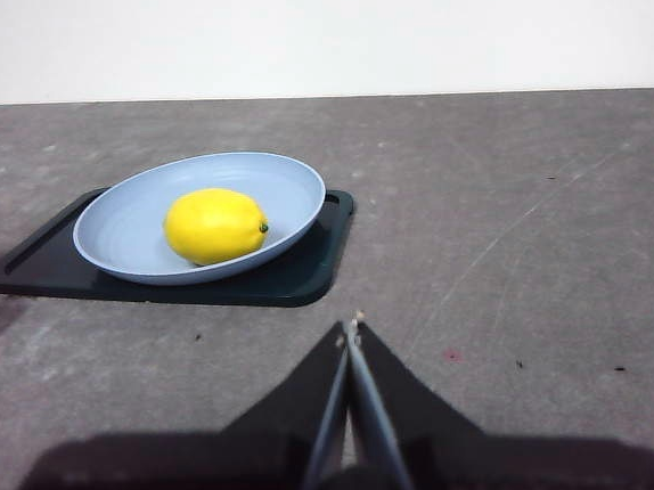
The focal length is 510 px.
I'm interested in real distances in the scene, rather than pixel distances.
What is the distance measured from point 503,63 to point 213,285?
0.541 meters

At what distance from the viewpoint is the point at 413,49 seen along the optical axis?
2.333 ft

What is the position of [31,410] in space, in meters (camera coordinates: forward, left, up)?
(0.294, 0.163, -0.092)

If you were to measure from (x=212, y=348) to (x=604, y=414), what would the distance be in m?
0.222

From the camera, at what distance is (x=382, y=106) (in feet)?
2.315

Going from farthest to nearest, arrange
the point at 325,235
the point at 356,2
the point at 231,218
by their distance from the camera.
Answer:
the point at 356,2 > the point at 325,235 > the point at 231,218

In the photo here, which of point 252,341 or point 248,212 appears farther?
point 248,212

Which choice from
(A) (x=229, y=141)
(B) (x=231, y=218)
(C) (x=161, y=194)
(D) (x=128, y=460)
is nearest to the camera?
(D) (x=128, y=460)

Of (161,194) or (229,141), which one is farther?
(229,141)

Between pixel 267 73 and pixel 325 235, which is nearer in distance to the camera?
pixel 325 235

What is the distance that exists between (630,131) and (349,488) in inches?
22.65

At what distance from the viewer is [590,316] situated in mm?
313

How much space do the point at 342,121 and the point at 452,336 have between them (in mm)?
422

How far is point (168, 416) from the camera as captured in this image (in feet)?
0.924

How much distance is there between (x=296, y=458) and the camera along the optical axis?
6.6 cm

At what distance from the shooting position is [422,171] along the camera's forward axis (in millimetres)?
514

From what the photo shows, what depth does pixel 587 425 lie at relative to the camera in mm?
249

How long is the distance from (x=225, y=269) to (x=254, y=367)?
0.075 metres

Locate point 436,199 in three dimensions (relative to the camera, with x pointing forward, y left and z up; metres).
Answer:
(0.459, -0.099, 0.041)

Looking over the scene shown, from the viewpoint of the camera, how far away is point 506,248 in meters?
0.382

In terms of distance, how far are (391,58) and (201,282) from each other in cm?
49.8

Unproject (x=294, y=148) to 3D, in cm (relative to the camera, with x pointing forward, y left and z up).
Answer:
(59.8, 3.8, 11.2)

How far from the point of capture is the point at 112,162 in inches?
23.75
